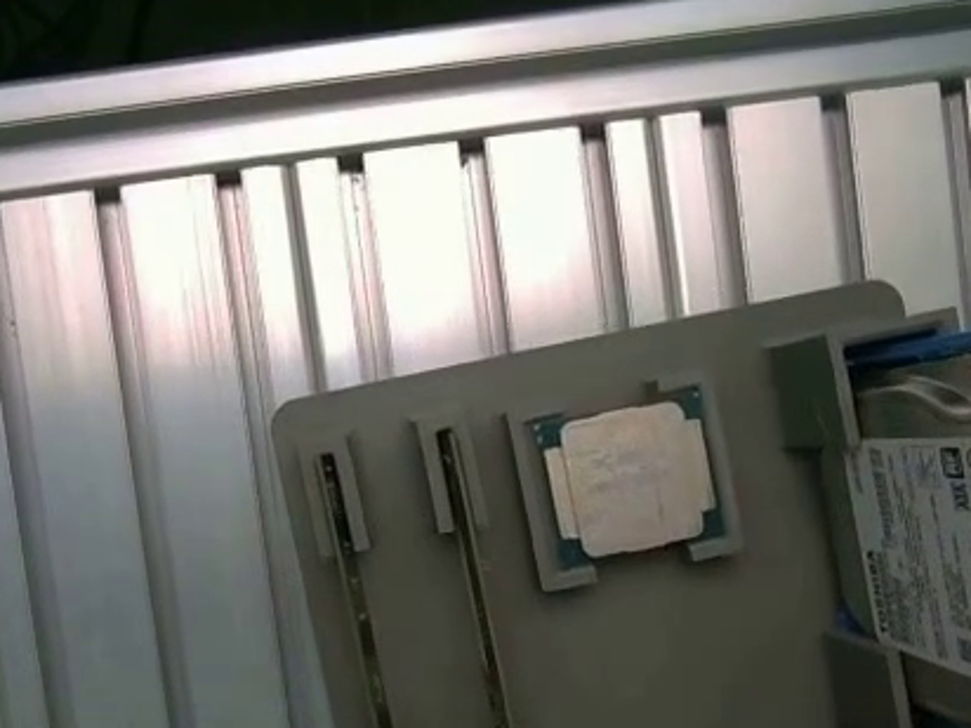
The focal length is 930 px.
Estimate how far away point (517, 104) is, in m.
0.300
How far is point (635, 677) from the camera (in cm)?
29.7
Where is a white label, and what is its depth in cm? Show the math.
Position in the image: (939, 512)
Endpoints: (927, 439), (967, 673)
Size in pixels = √((967 - 927)² + (673 - 439)²) = 237 px
True size ≈ 6.1 cm
Distance from the camera = focal length · true size / size in pixels = 930 · 6.1 / 237 = 23.9 cm
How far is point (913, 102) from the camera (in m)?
0.302
